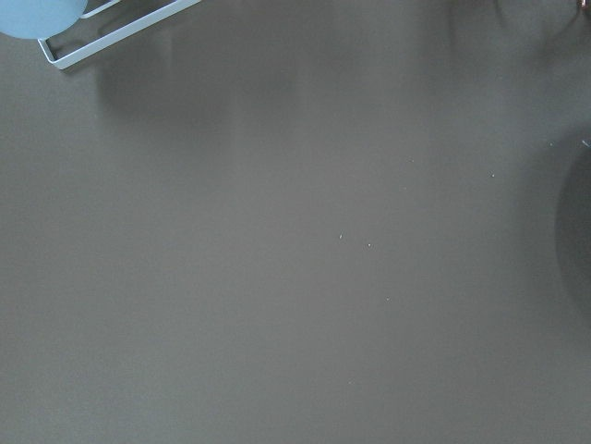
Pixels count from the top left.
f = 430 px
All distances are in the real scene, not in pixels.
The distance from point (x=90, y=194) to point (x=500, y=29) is 16.0 in.
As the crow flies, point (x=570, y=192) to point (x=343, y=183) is 8.3 in.
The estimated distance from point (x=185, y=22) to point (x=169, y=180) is 5.8 in.
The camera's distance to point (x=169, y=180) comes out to 15.4 in.
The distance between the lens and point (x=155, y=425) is 15.1 in.
